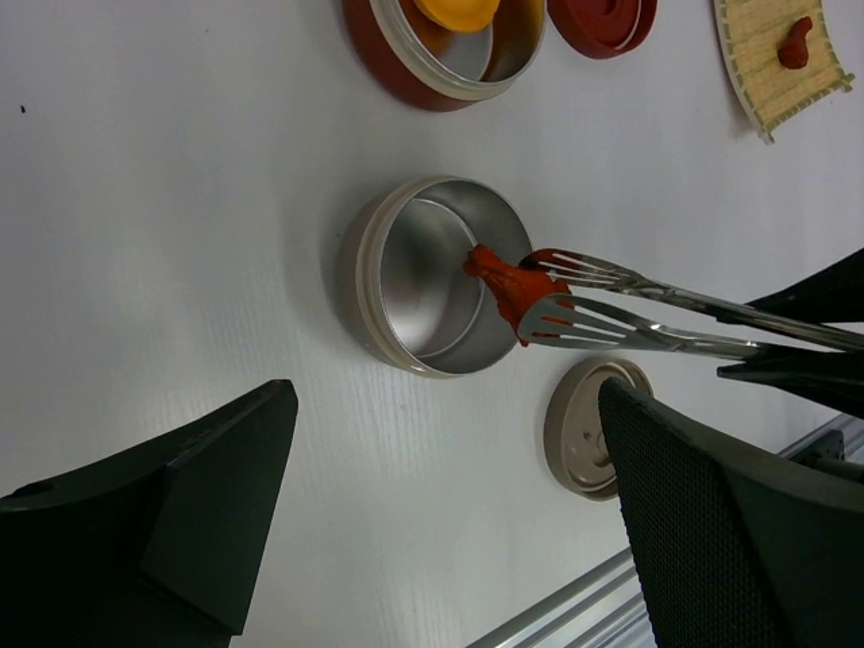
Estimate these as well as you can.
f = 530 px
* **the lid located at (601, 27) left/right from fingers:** right: 4.8 in
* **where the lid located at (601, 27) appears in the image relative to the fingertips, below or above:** above
